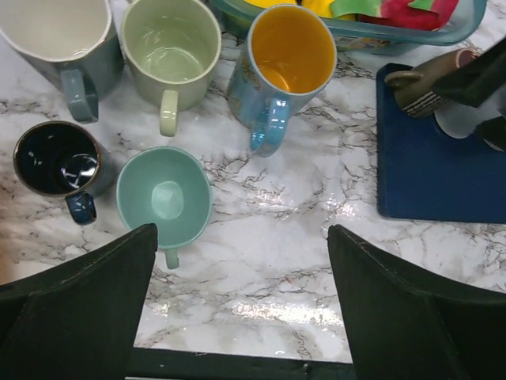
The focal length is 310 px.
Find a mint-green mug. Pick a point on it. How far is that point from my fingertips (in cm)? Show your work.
Where the fingertips would meet: pixel (241, 233), depth ≈ 14.9 cm
Mint-green mug: pixel (162, 188), depth ≈ 34.4 cm
Forward = object depth − fingertip depth = 34.4 − 14.9 = 19.5 cm
Right of the fingertips ≈ -9.6 cm
Down from the fingertips ≈ -2.5 cm
Total distance = √(forward² + right² + down²) = √(19.5² + (-9.6)² + (-2.5)²) = 21.9 cm
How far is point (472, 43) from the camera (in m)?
0.479
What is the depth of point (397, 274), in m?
0.086
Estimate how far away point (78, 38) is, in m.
0.302
